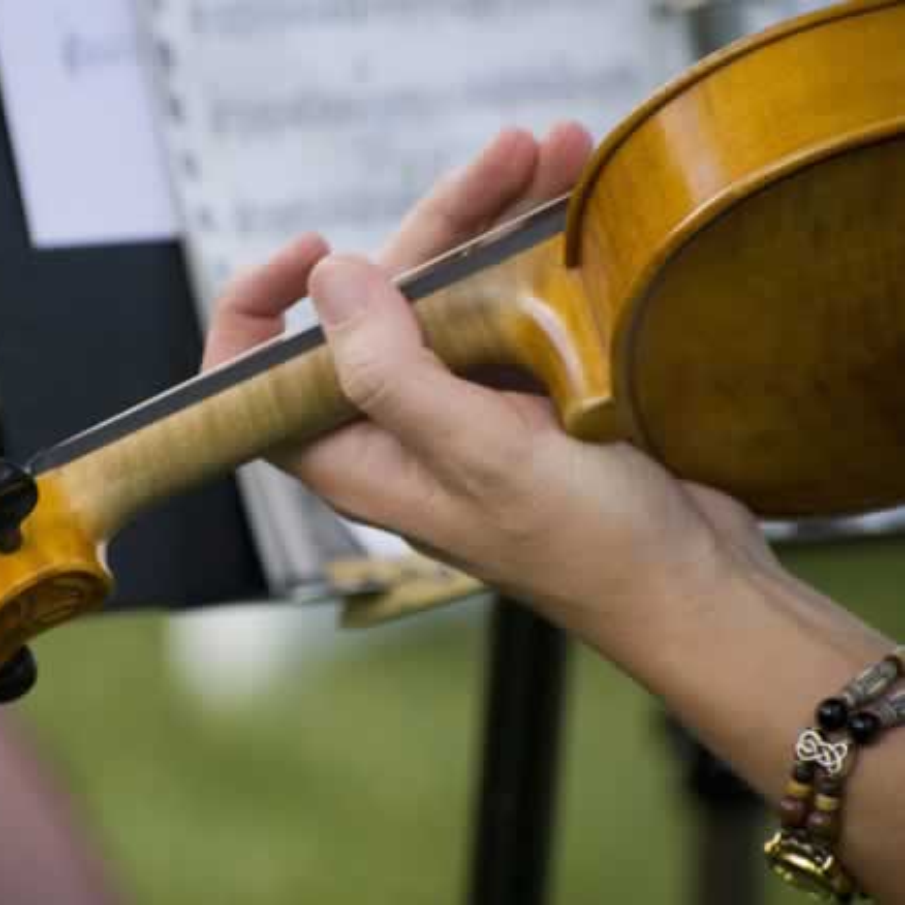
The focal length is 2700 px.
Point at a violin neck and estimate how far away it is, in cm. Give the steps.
Position in the image: (308, 389)
Edge pixels: (60, 484), (569, 286)
Size in pixels = √((569 - 60)² + (484 - 286)²) = 546 px
Physical size ≈ 12.4 cm
Depth = focal length · physical size / size in pixels = 2700 · 12.4 / 546 = 61.3 cm
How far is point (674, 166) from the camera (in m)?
0.56
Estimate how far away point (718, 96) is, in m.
0.56
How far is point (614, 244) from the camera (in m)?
0.58
